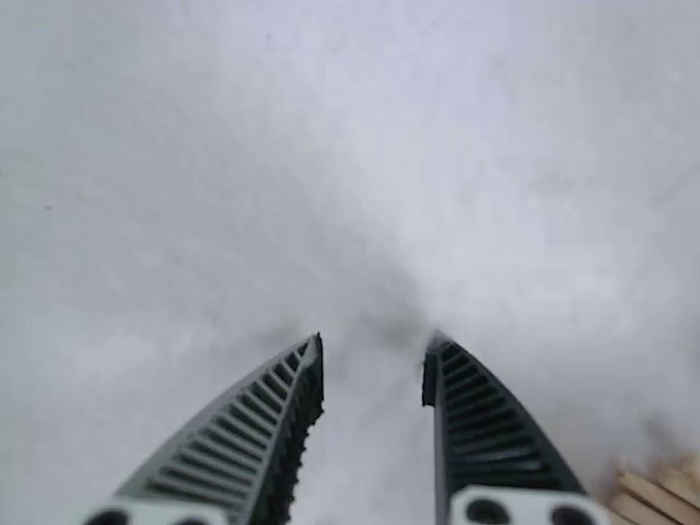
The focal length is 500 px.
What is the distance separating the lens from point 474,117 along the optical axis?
4.38 inches

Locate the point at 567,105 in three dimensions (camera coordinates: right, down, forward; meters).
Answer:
(0.051, -0.034, 0.111)

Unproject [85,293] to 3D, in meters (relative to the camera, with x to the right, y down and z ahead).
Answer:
(-0.060, 0.009, 0.118)

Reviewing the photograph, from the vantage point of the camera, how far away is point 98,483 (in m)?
0.129

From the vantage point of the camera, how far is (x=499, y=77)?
109 millimetres

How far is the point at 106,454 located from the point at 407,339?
0.264ft

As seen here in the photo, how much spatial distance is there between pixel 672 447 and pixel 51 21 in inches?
7.09

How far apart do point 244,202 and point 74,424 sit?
72 mm

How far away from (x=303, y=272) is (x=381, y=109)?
0.134 feet

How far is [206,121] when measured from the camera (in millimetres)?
109

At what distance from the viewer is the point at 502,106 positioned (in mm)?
111

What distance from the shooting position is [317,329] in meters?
0.122

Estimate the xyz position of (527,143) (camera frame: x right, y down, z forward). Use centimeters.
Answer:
(4.3, -2.5, 11.3)

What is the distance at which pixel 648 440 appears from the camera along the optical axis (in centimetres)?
13.2

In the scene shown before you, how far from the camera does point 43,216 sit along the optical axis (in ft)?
0.372

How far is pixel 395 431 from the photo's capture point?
12.6cm

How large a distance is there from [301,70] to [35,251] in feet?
0.241

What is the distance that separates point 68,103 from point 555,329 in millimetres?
124
